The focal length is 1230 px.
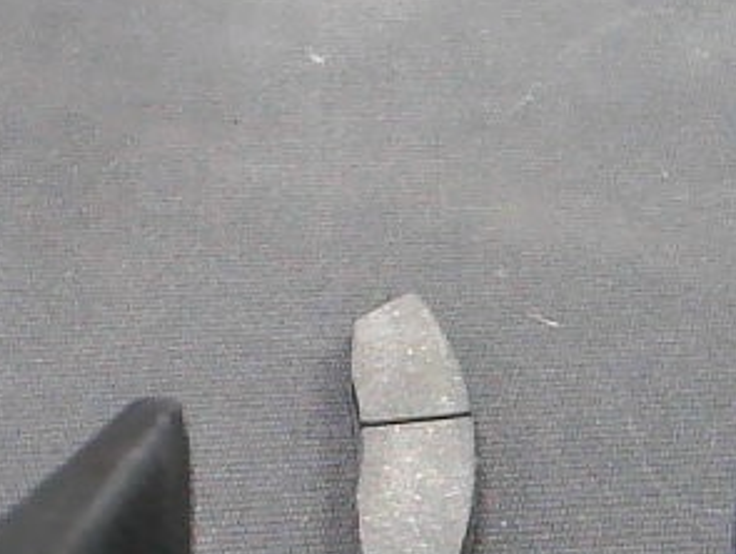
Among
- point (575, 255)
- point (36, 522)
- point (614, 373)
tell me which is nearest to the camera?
point (36, 522)

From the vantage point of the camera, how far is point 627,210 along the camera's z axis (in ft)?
1.415

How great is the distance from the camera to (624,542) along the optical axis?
347 millimetres

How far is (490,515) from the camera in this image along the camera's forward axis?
0.354 meters

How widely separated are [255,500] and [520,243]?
0.128 m

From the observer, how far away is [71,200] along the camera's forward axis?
0.441 metres

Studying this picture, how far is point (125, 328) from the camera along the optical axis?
15.82 inches

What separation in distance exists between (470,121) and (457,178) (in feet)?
0.104

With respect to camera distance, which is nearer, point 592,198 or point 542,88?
point 592,198

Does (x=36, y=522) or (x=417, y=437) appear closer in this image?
(x=36, y=522)

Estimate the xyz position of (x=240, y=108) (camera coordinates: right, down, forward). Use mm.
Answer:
(-49, -65, 473)

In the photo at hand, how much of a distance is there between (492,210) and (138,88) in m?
0.150

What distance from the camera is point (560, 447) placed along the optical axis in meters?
0.368

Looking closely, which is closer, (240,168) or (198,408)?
(198,408)

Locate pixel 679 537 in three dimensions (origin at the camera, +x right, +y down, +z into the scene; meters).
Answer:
(0.088, 0.073, 0.348)

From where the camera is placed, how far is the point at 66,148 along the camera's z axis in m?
0.459

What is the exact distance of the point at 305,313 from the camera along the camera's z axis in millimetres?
404

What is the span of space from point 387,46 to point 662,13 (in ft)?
0.391

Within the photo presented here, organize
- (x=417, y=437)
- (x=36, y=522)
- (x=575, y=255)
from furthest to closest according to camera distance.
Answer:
1. (x=575, y=255)
2. (x=417, y=437)
3. (x=36, y=522)

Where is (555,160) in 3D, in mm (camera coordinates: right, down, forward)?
(69, -43, 450)

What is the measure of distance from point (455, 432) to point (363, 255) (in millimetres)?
87

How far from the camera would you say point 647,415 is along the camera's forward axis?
1.228ft

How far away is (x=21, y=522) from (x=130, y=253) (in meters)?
0.333
